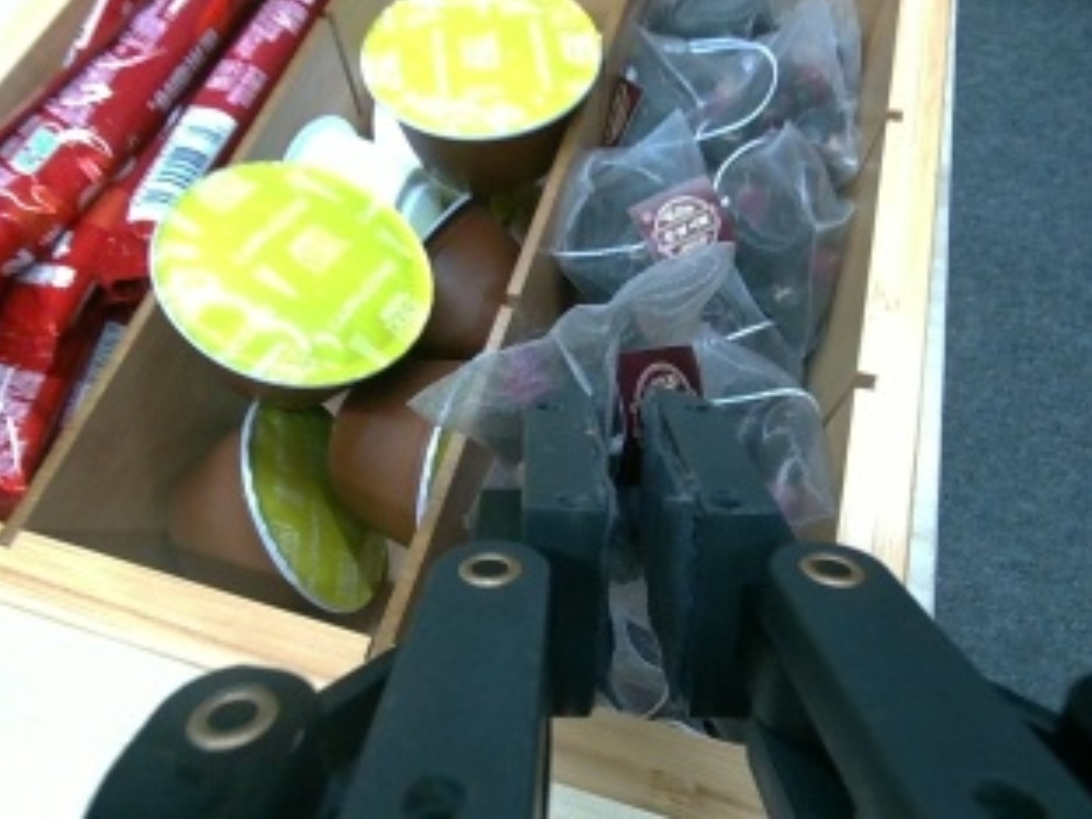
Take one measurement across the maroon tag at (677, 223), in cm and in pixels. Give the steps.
Actual size ~ 1.9 cm
Edge pixels: (645, 238), (719, 205)
Size in pixels = sqrt((719 - 645)**2 + (238 - 205)**2) = 81 px
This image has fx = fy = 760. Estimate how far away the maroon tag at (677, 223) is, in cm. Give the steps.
Distance from the camera = focal length * actual size / size in pixels = 760 * 1.9 / 81 = 17.8 cm
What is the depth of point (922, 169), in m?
0.164
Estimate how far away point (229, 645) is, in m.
0.122
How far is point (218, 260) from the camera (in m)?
0.143
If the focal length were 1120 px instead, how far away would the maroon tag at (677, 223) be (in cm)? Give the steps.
Distance from the camera = focal length * actual size / size in pixels = 1120 * 1.9 / 81 = 26.3 cm
